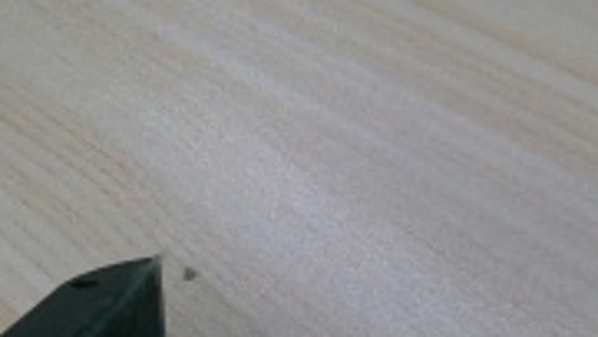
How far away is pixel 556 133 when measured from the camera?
12.2cm

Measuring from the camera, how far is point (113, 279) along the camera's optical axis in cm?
8.3

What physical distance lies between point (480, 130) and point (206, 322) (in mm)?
57

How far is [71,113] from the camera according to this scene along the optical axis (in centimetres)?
13.5

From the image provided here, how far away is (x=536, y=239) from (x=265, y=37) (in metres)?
0.06

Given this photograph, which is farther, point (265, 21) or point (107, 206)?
point (265, 21)

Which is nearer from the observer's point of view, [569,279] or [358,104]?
[569,279]

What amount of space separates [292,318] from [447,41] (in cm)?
6.2

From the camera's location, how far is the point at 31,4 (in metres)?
0.15

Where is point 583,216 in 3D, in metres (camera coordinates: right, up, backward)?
(0.046, -0.008, -0.113)

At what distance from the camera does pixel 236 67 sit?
138 millimetres

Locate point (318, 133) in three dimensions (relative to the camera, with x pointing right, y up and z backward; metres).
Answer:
(0.004, 0.006, -0.127)

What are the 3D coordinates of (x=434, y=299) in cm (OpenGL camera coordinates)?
(2.1, -2.0, -10.8)

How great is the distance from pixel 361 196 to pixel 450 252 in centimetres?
1.8

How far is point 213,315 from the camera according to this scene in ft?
0.36

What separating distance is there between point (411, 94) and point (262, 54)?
29 millimetres

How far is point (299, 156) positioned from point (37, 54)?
0.06 meters

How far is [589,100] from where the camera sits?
12.6 centimetres

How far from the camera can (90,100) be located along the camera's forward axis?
0.449 ft

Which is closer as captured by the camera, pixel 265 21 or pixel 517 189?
pixel 517 189

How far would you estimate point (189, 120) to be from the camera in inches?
5.20
